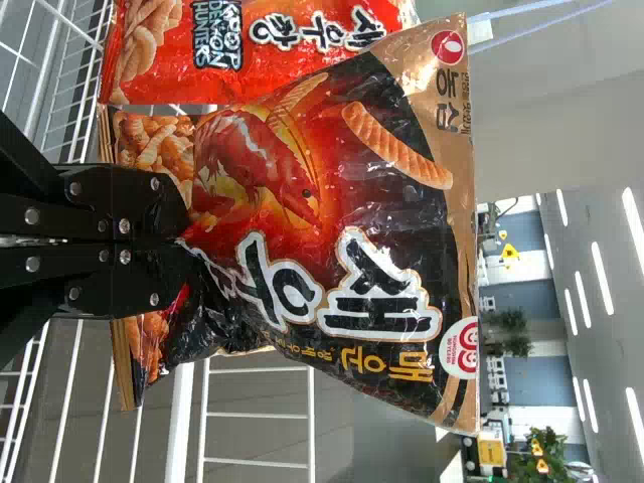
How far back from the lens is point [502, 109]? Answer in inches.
51.0

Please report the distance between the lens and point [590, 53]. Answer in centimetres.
120.8

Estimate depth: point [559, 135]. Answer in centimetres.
140.0

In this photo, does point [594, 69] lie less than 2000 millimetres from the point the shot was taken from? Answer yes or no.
Yes

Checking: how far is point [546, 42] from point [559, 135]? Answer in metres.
0.319

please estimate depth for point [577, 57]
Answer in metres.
1.222

